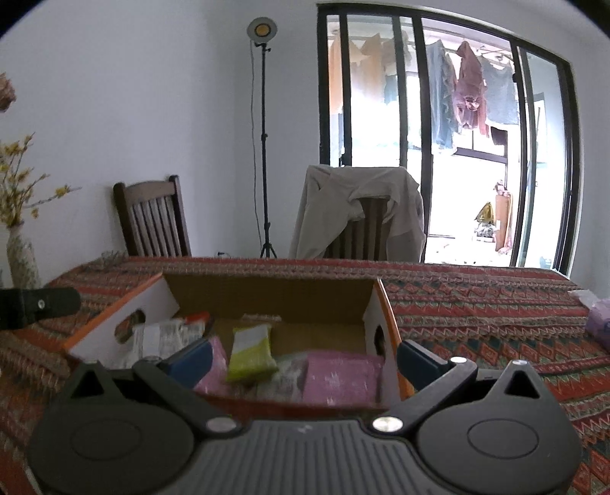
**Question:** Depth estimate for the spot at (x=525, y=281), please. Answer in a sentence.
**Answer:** The spot at (x=525, y=281) sits about 524 millimeters away.

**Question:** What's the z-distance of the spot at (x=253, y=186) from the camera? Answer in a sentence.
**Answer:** I'd estimate 1875 millimeters.

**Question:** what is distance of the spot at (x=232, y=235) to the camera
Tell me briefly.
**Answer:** Around 1904 millimeters.

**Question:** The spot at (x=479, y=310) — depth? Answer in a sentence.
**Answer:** It's 416 millimeters away.

